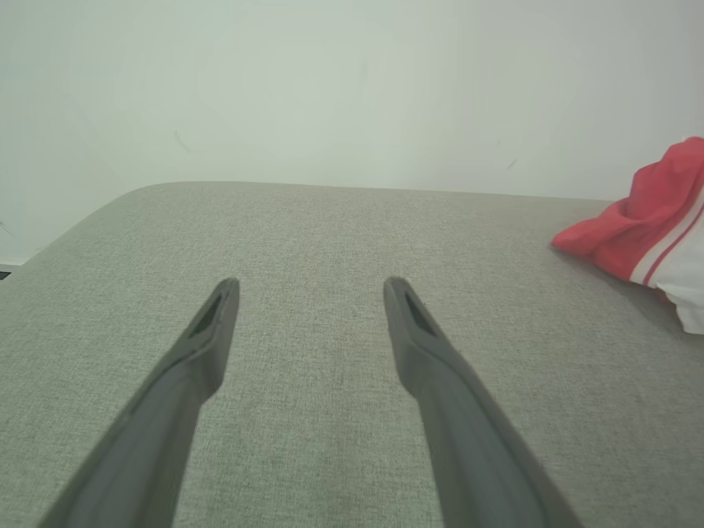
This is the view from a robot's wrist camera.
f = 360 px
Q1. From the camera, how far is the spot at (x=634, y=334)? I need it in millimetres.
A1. 266 millimetres.

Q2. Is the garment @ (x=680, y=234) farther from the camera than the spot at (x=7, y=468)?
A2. Yes.

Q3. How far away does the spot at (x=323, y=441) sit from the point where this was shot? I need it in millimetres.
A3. 188 millimetres.

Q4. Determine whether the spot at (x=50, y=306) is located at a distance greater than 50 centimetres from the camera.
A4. No.

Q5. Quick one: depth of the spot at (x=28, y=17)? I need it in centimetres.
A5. 52.1 centimetres.

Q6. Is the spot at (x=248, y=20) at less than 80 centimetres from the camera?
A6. Yes.

